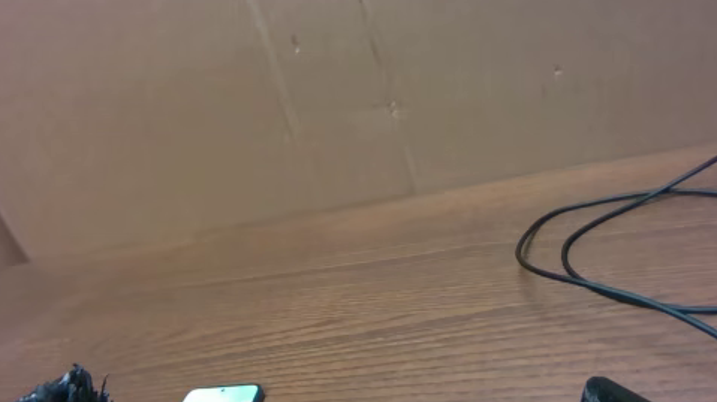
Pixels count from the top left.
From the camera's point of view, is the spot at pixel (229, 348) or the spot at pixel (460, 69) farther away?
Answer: the spot at pixel (460, 69)
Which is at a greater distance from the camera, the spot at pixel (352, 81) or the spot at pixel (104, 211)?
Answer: the spot at pixel (104, 211)
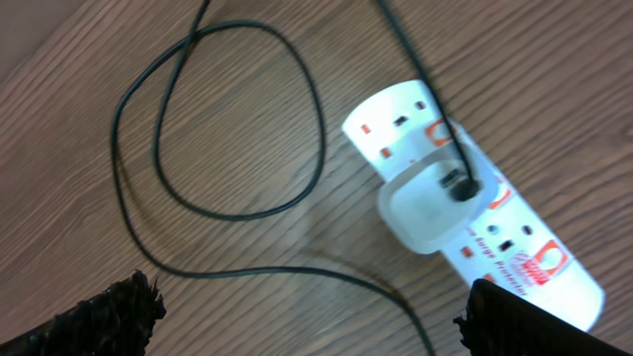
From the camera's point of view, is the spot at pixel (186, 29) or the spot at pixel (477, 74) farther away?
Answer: the spot at pixel (186, 29)
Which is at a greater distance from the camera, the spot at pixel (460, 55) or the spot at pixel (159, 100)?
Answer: the spot at pixel (159, 100)
